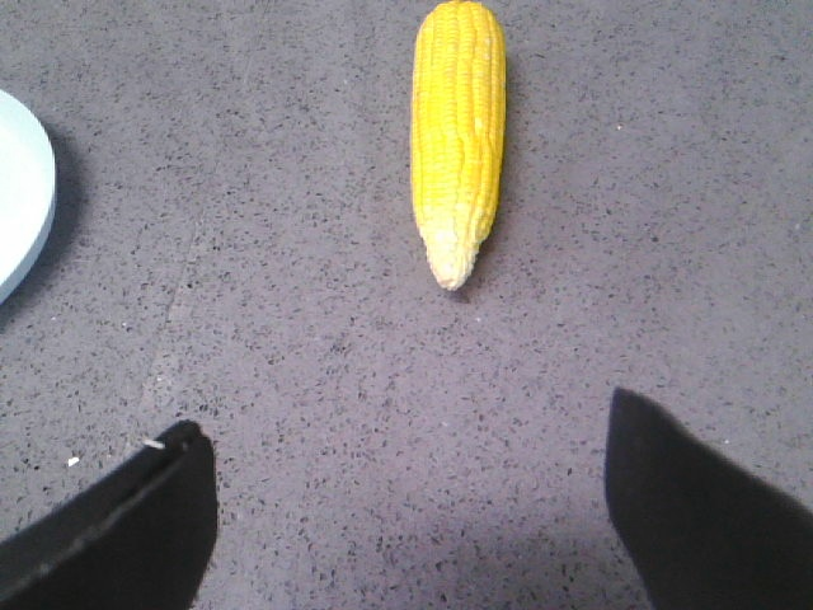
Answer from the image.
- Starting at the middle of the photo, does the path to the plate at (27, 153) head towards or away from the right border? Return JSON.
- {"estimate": "away from"}
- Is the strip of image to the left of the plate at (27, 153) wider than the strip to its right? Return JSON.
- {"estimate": "no"}
